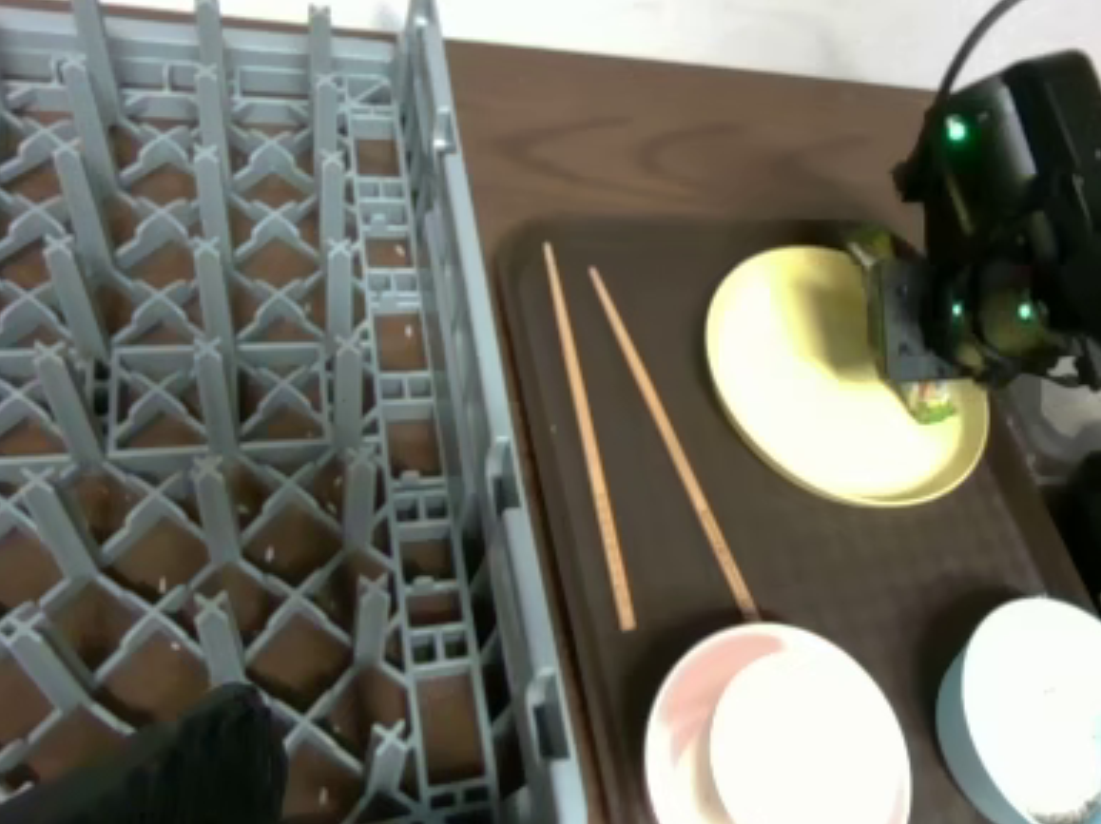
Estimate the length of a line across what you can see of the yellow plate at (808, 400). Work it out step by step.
Physical span ≈ 18.4 cm
Edges: (725, 277), (943, 495)
Span in pixels = √((943 − 725)² + (495 − 277)²) = 308 px
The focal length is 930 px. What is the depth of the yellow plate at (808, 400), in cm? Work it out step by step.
Depth = focal length × physical span ÷ span in pixels = 930 × 18.4 ÷ 308 = 55.6 cm
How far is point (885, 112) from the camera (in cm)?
75.6
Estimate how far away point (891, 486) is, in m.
0.54
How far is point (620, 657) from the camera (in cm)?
44.1
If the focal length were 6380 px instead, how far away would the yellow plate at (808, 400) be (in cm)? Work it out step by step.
Depth = focal length × physical span ÷ span in pixels = 6380 × 18.4 ÷ 308 = 381.1 cm
